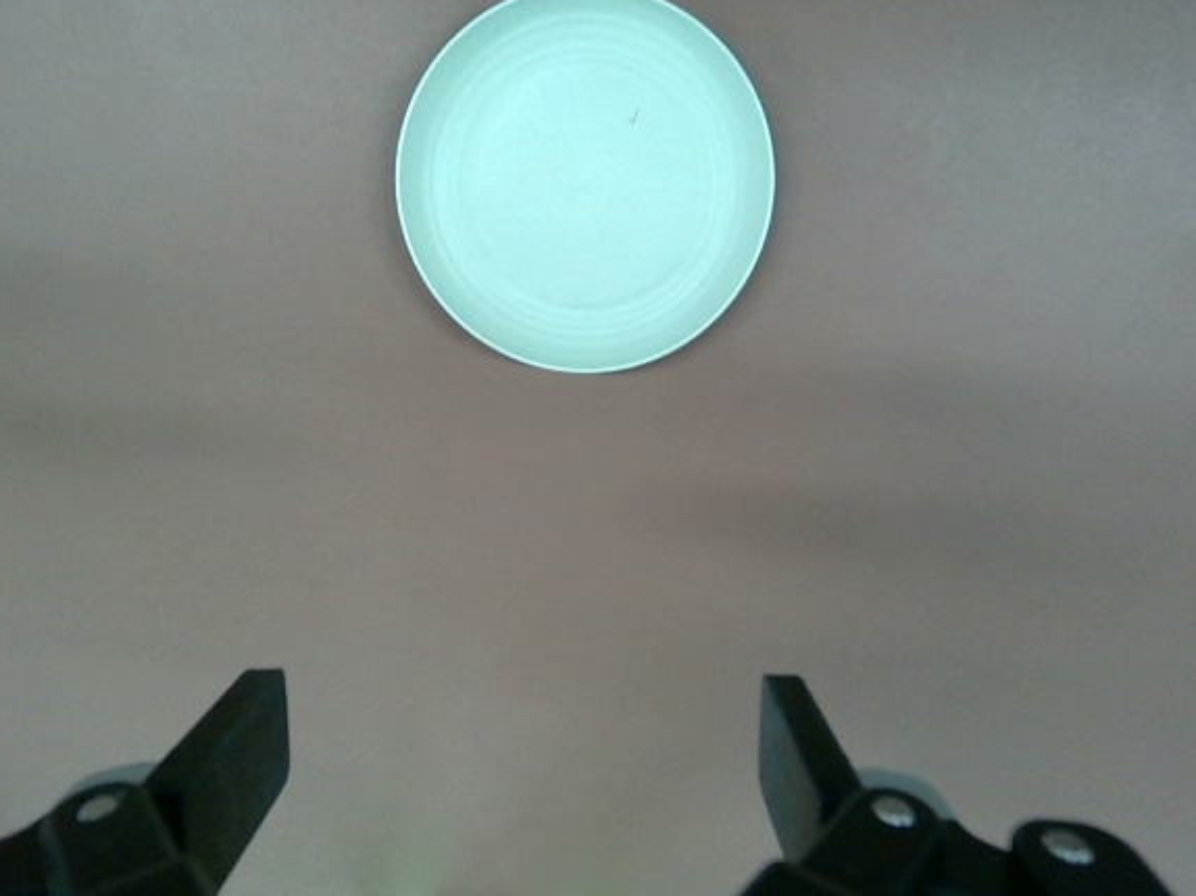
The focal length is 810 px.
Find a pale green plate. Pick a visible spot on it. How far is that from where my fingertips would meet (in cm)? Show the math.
Where the fingertips would meet: pixel (531, 692), depth ≈ 16.4 cm
Pale green plate: pixel (586, 176), depth ≈ 50.0 cm
Ahead = object depth − fingertip depth = 50.0 − 16.4 = 33.6 cm
Right of the fingertips ≈ 1.2 cm
Down from the fingertips ≈ -19.8 cm
Total distance = √(ahead² + right² + down²) = √(33.6² + 1.2² + (-19.8)²) = 39.0 cm
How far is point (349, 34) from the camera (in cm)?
48.3
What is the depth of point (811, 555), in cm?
57.0
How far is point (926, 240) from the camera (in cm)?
51.2
